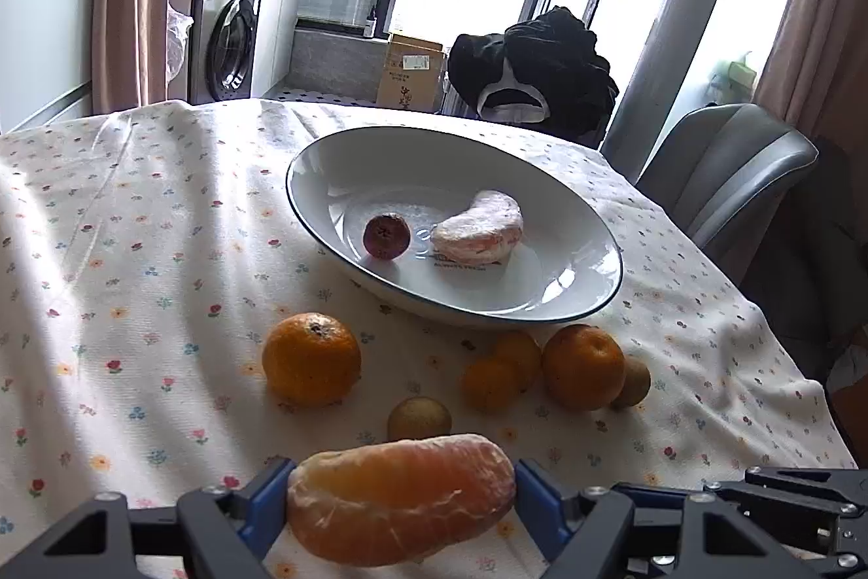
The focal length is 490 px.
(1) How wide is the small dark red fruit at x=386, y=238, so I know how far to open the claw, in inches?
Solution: 1.0 inches
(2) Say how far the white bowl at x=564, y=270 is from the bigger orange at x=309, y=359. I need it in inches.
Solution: 7.4 inches
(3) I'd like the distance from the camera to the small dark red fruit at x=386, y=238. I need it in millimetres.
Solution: 261 millimetres
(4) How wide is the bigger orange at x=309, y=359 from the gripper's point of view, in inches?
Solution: 1.6 inches
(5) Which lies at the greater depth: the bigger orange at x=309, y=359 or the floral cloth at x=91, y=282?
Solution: the floral cloth
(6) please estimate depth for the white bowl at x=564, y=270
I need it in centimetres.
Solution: 29.8 centimetres
